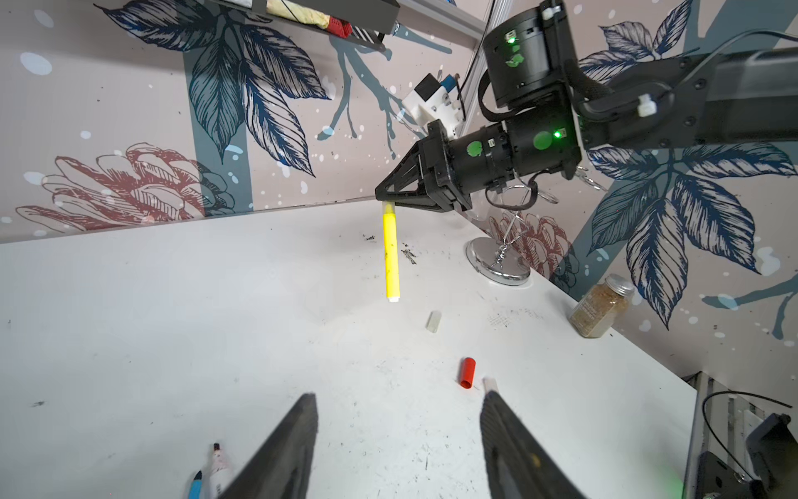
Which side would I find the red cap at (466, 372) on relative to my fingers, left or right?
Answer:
right
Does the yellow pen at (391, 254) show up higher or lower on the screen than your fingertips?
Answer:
higher
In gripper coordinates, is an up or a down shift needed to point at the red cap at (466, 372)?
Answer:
down
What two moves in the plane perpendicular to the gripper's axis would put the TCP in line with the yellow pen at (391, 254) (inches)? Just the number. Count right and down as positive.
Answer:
[-0.3, 2.9]
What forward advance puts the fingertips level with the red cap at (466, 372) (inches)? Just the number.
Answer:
8.1
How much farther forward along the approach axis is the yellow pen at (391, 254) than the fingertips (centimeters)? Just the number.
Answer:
23.0
